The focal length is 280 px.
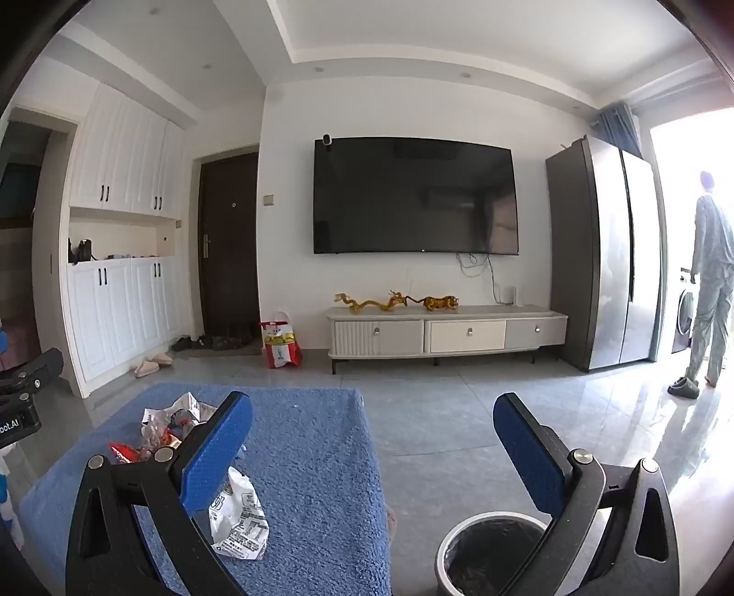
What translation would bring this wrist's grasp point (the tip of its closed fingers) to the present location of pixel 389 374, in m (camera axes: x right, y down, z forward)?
(0.111, 0.379, 1.744)

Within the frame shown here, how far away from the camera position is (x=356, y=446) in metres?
0.435

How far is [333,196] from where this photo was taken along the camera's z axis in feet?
6.286

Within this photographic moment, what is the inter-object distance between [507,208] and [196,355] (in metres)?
2.953

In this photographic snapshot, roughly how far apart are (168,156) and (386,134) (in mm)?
2223

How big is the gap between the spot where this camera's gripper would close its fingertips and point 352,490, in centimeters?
29.5

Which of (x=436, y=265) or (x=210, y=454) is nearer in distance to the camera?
(x=210, y=454)

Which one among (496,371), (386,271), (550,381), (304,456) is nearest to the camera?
(304,456)

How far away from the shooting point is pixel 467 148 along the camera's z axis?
1851 millimetres

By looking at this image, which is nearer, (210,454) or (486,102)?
(210,454)

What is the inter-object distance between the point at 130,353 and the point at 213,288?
1213 mm

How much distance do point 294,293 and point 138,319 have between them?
152.1 cm

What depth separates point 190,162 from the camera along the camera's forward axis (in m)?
2.283

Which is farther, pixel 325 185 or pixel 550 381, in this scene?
pixel 325 185

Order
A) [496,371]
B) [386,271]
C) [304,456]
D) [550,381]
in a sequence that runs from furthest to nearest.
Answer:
[386,271] → [496,371] → [550,381] → [304,456]

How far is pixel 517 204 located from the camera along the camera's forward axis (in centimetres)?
199.2

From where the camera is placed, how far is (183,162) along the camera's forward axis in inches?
89.45

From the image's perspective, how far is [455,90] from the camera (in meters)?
1.819

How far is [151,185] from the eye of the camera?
1.875 meters

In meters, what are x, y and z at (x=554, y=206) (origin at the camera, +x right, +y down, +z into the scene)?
(1.545, -0.894, 1.918)

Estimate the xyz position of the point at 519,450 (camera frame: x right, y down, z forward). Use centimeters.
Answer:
(5.5, 5.2, 8.7)

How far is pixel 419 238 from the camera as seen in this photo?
198.7 cm

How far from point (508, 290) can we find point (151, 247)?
11.479ft

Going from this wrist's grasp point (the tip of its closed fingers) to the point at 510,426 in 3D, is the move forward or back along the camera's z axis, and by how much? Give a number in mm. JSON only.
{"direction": "back", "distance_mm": 33}

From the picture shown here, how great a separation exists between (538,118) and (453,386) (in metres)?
2.502

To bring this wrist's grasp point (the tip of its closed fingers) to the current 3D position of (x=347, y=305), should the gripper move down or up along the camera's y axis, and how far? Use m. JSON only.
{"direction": "up", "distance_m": 0.090}

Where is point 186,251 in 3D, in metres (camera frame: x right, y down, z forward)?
(-1.963, -0.639, 2.478)
